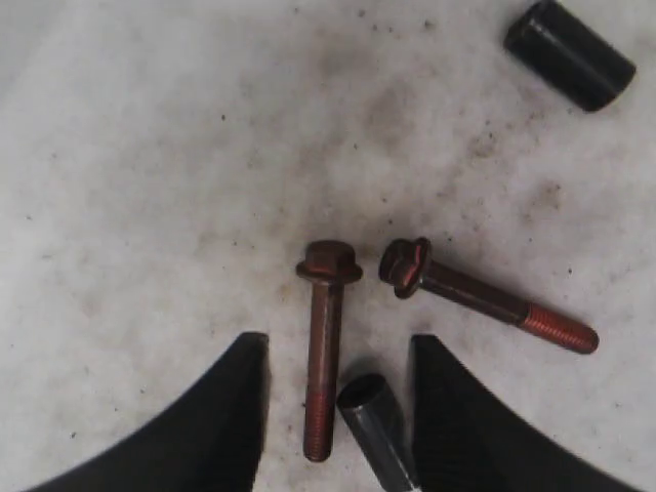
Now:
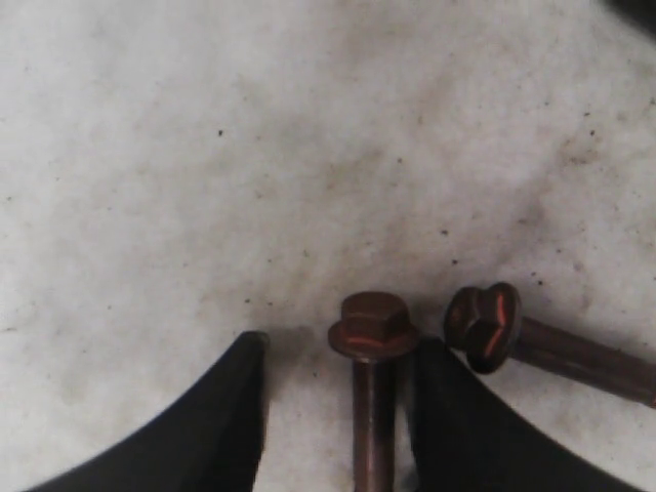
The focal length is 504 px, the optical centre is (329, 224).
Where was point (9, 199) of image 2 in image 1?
[53, 156]
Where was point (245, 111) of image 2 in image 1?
[243, 101]
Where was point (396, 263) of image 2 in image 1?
[348, 222]
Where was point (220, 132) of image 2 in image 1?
[223, 117]
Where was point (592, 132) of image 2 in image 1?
[491, 135]
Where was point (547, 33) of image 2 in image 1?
[463, 62]
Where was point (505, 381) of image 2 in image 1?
[422, 311]
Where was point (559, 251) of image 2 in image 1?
[464, 217]
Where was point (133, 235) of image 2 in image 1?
[150, 189]
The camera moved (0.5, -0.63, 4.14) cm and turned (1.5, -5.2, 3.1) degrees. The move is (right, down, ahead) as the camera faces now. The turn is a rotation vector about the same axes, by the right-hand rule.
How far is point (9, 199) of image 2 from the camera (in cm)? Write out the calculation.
Match in image 1: (53, 156)
Lens distortion: small
Without the rotation = (53, 156) rotated by (-1.5, 5.2, -3.1) degrees = (108, 185)
Parallax in x = 108 - 9 = 99 px
Pixels from centre = 108 - 329 = -221 px
Depth = (focal length * move right - pixels from centre * move ahead) / parallax = (504 * 0.5 - (-221) * 4.14) / 99 = (252 - (-914.94)) / 99 = 1166.94 / 99 = 11.8 cm
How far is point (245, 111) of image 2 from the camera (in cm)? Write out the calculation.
Match in image 1: (243, 101)
Lens distortion: small
Without the rotation = (243, 101) rotated by (-1.5, 5.2, -3.1) degrees = (284, 120)
Parallax in x = 284 - 245 = 39 px
Pixels from centre = 284 - 329 = -45 px
Depth = (focal length * move right - pixels from centre * move ahead) / parallax = (504 * 0.5 - (-45) * 4.14) / 39 = (252 - (-186.3)) / 39 = 438.3 / 39 = 11.2 cm
